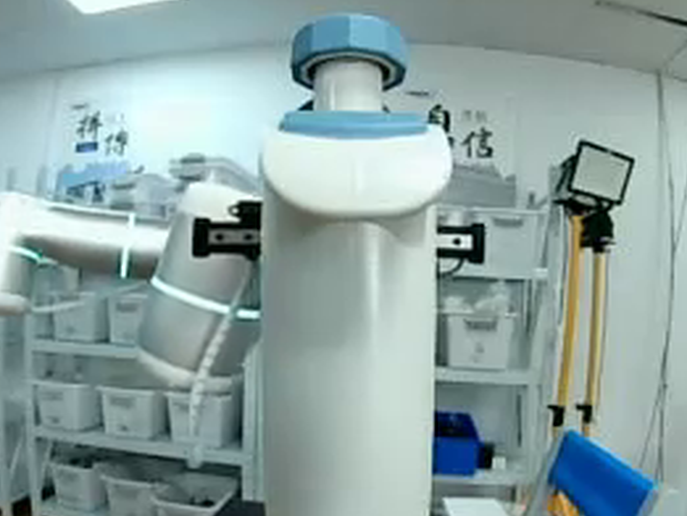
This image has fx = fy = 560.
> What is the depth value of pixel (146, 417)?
Roughly 2.263 metres.
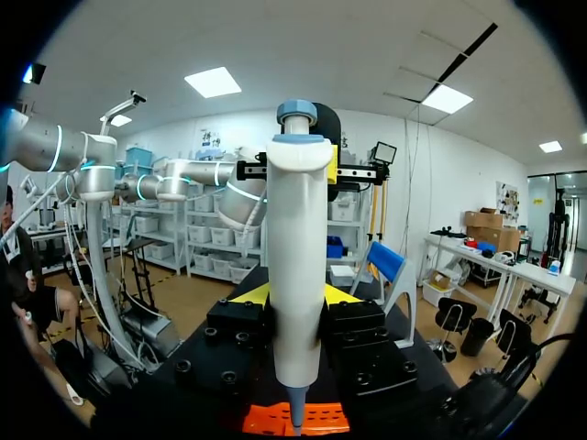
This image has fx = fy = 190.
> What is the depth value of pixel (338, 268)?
Roughly 0.954 metres.
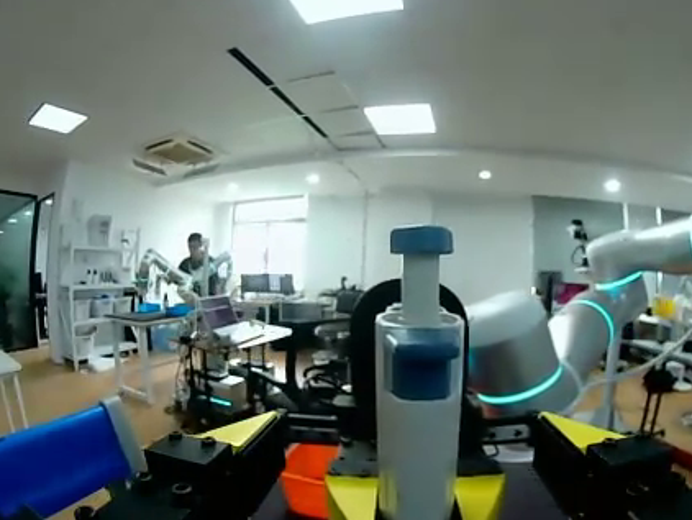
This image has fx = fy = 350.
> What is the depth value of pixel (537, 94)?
Roughly 2.270 metres.
